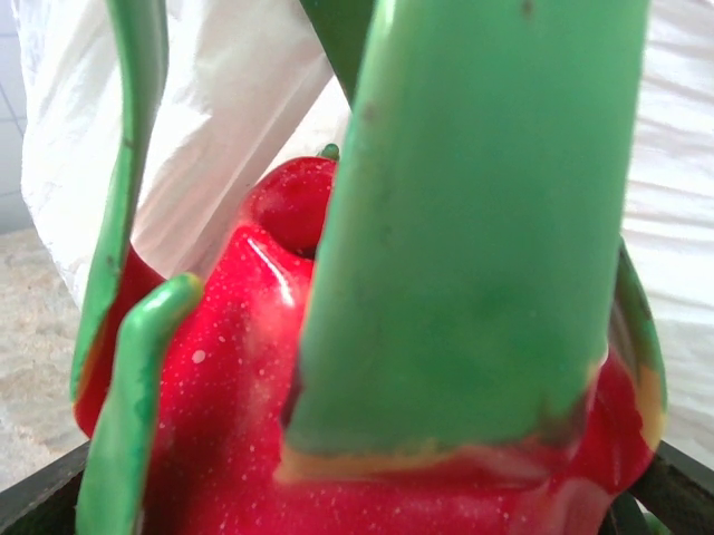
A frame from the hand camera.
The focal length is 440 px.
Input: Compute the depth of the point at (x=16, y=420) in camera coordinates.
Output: From where the picture was taken, the point at (x=16, y=420) is about 12.4 inches away.
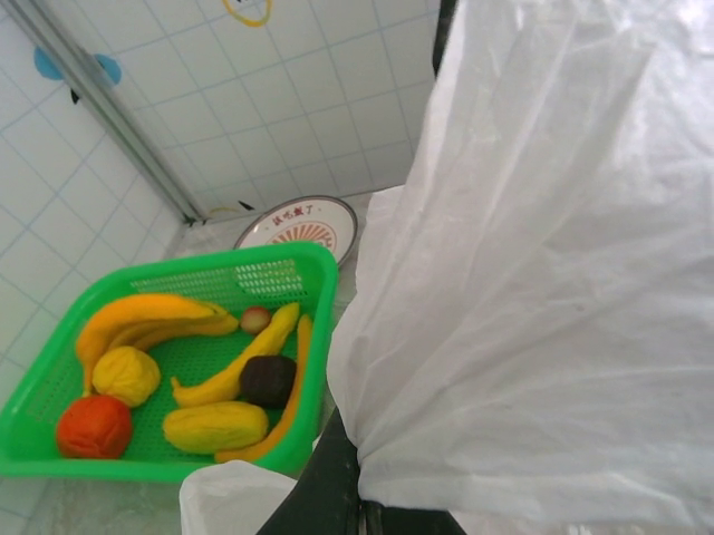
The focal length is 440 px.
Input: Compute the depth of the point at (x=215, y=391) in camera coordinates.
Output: From where the picture was taken, the point at (x=215, y=391) is about 18.8 inches away.
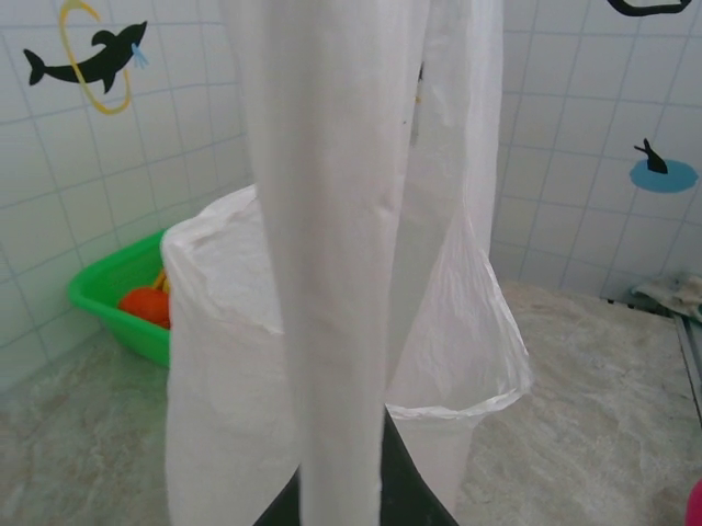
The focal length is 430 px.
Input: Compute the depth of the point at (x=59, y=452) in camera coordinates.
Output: From where the picture was taken, the point at (x=59, y=452) is about 16.9 inches away.
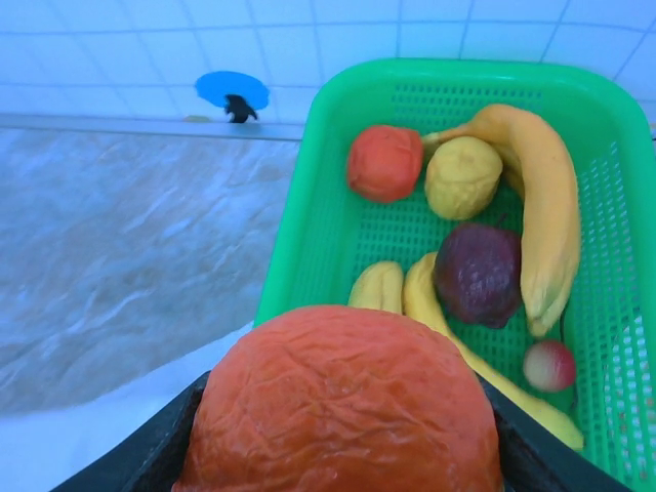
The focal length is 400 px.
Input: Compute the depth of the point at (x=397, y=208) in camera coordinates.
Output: From where the picture was taken, the point at (x=397, y=208) is about 15.7 inches away.
